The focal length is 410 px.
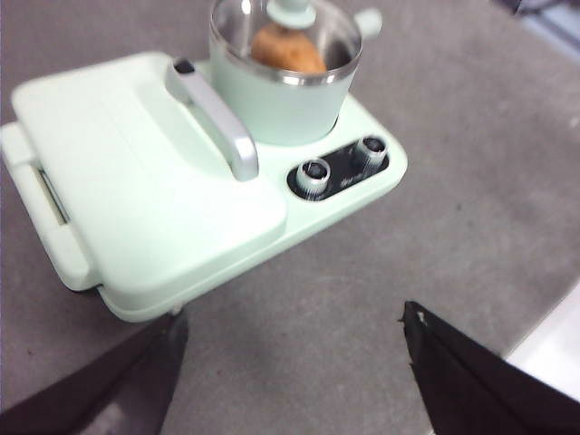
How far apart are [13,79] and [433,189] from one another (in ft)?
1.79

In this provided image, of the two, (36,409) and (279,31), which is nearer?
(36,409)

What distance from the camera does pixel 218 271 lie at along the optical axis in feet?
1.15

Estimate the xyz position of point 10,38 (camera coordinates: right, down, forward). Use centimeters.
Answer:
(-38.5, -24.1, 55.0)

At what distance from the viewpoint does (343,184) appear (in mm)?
431

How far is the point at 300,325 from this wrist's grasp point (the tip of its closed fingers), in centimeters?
28.5

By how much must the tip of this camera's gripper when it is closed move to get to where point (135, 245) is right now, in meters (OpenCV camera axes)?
(-0.126, -0.009, 0.196)

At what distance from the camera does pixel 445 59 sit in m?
0.72

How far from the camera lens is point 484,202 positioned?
1.775 ft

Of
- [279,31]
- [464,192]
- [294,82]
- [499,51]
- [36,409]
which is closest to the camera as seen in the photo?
[36,409]

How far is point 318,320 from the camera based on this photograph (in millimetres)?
405

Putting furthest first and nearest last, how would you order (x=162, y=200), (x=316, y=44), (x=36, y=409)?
(x=316, y=44), (x=162, y=200), (x=36, y=409)

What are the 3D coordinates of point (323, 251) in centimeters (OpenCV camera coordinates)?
(3.0, 3.7, 45.2)

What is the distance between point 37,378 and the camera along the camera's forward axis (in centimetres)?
33.3

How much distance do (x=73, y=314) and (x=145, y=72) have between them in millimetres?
248

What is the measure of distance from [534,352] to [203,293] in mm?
343

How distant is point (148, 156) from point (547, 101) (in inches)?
26.37

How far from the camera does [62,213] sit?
0.35 meters

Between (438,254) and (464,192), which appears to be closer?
(438,254)

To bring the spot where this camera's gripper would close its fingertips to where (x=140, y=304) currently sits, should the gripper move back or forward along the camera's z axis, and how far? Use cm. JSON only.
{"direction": "forward", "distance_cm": 19.3}

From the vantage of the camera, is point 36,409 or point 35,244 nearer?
point 36,409

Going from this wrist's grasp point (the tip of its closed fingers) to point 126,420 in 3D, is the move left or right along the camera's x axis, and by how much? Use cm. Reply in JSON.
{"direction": "left", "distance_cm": 3.7}

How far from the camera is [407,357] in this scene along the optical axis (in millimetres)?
401

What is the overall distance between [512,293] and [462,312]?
0.07 m

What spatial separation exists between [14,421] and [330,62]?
0.44 m

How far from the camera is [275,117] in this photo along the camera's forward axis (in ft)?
1.35

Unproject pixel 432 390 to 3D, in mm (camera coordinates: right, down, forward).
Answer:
(33, 42, 102)
